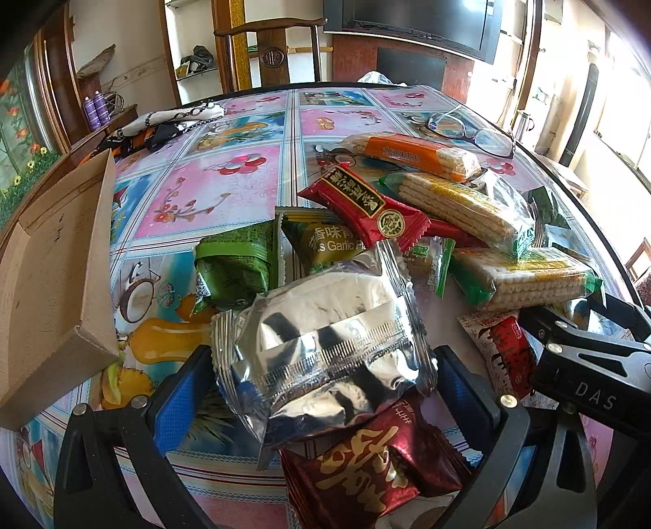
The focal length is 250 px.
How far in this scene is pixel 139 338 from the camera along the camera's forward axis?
115 mm

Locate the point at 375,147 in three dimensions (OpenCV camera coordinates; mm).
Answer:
(45, -110, 194)

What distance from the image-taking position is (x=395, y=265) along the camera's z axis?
0.101 m

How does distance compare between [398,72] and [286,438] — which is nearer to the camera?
[286,438]

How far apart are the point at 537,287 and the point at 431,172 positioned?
11.9 cm

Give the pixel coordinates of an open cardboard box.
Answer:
(53, 285)

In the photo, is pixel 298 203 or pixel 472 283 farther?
pixel 298 203

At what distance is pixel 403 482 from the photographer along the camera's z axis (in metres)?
0.055

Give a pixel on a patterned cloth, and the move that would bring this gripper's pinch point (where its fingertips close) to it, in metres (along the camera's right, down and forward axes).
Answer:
[171, 122], offset (-0.242, -0.274, 0.157)

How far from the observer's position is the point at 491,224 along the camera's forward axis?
11.9 cm

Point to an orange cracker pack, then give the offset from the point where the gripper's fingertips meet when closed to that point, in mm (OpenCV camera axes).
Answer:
(415, 155), offset (73, -130, 44)

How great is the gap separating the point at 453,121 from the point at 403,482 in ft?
1.209

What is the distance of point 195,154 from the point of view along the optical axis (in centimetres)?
24.6

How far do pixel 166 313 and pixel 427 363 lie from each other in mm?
140

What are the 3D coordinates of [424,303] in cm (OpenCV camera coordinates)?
(5.5, 1.6, 12.9)

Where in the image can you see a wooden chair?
(273,53)

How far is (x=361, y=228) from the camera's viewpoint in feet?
0.364

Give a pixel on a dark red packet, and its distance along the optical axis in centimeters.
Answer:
(374, 468), 6.0 centimeters

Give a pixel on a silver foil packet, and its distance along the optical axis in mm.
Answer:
(326, 338), 80 mm

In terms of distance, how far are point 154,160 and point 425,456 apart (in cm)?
39.3

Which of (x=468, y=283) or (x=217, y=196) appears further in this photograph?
(x=217, y=196)

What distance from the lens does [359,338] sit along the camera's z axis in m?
0.082

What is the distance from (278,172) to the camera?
0.207m
